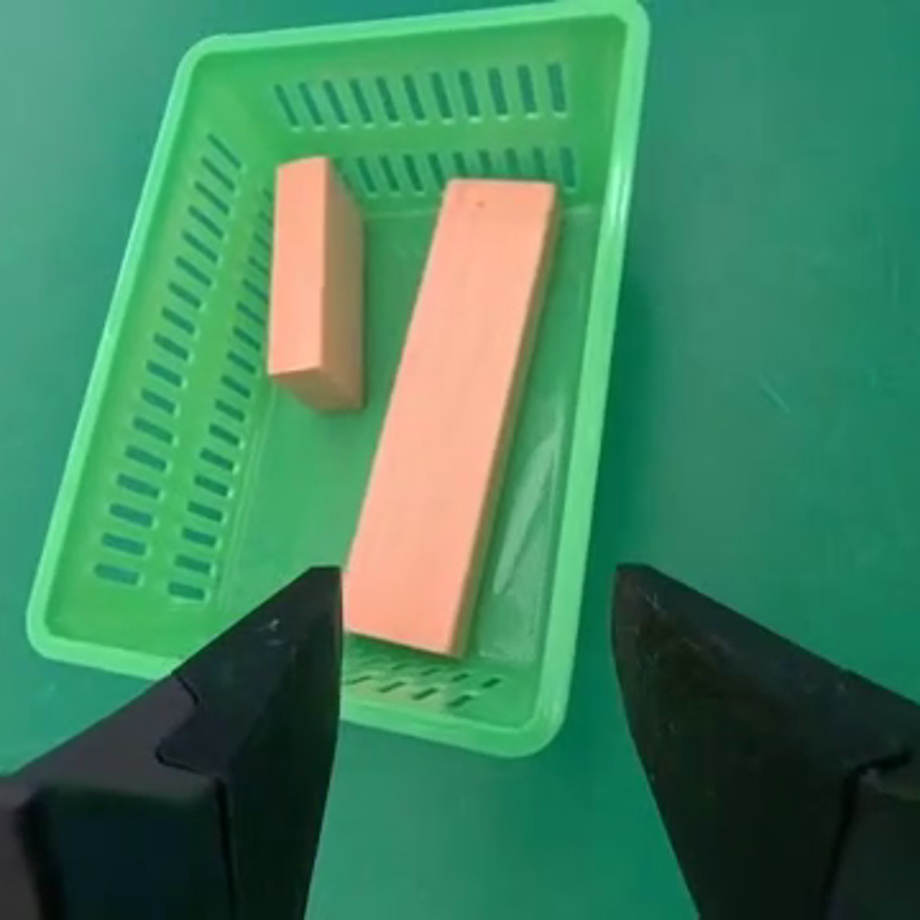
remaining fingertip advance to the green basket at (149,512)? I need it in mm. Answer in a sentence.
=> The forward distance from the fingertips along the gripper's axis to the green basket at (149,512) is 87 millimetres.
Would the gripper have to move left or right to meet the green basket at (149,512)? Answer in a sentence.
=> Aligning the TCP with the green basket at (149,512) requires a shift to the left.
